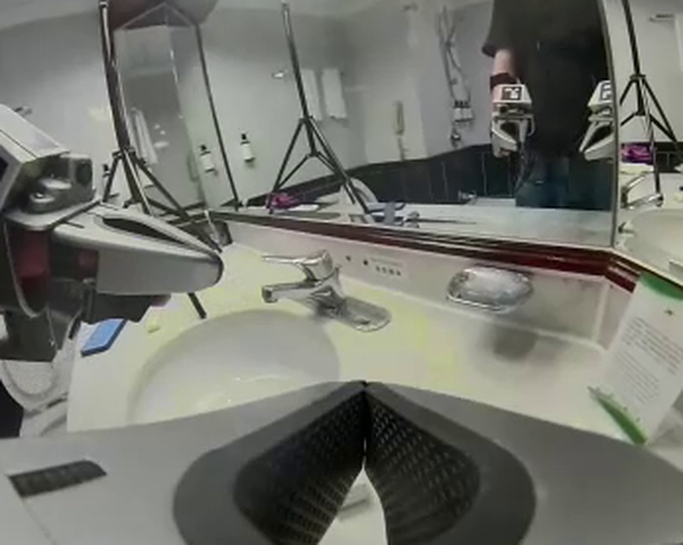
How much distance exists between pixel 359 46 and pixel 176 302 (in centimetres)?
217.0

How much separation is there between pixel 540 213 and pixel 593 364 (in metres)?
0.637

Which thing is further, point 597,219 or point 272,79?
point 272,79

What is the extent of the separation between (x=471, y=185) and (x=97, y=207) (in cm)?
275.0

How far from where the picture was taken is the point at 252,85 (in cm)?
157.9

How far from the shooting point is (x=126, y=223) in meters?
0.198

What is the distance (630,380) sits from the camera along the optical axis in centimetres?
20.4

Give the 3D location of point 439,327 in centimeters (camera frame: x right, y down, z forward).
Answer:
(15.3, 8.9, 45.0)

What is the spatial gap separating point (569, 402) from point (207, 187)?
1.867 metres

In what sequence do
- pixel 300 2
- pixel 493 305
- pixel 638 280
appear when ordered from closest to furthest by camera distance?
pixel 638 280, pixel 493 305, pixel 300 2

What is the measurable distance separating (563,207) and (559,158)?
0.155 m

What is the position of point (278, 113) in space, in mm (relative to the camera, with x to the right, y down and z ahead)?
(-425, -1012, 1719)

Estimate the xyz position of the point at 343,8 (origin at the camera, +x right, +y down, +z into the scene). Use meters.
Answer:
(-0.032, -2.011, 1.740)

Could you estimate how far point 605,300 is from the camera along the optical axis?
0.280 meters

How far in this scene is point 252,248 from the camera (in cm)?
105.8

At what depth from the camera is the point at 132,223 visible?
20.1 cm

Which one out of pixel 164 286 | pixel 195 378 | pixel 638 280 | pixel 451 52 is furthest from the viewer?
pixel 451 52

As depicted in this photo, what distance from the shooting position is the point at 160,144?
154.0 cm

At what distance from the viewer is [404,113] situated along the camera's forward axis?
6.269 feet

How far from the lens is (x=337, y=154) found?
2.111 m

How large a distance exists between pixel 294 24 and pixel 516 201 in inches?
75.91

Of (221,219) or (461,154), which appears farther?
(461,154)
